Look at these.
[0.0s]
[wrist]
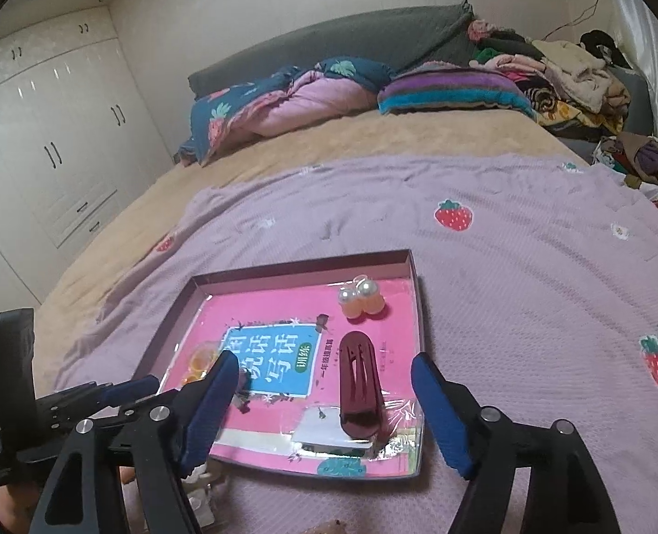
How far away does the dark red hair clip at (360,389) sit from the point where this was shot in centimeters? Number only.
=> 20.7
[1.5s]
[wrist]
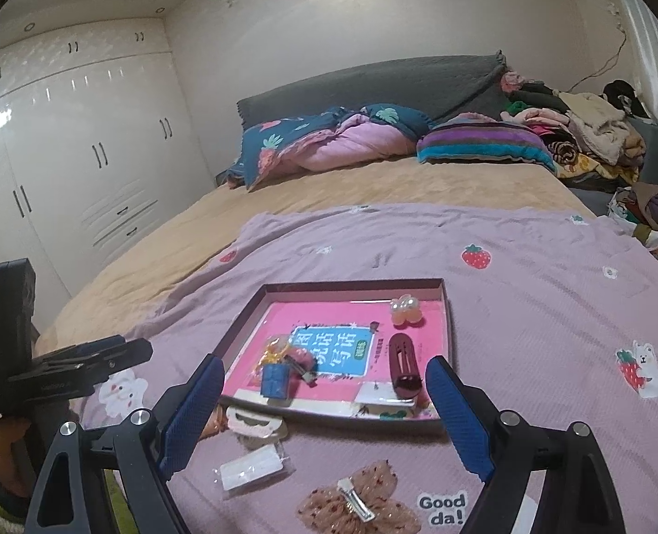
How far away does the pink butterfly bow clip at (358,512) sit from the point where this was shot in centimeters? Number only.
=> 16.6
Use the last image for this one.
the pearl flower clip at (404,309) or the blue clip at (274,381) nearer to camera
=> blue clip
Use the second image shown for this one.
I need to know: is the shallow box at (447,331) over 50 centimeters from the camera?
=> no
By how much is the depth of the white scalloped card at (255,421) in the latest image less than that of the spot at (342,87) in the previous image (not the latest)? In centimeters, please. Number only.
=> 78.0
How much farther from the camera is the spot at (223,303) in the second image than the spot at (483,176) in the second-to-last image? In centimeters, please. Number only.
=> 7.6
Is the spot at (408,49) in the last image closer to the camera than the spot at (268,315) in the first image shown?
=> no
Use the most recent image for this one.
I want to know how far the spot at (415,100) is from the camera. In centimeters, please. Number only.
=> 168.5
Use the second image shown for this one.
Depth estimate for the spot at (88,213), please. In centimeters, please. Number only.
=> 159.5
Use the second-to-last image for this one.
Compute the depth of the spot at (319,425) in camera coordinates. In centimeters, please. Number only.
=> 20.3
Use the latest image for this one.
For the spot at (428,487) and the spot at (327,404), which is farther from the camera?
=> spot at (327,404)
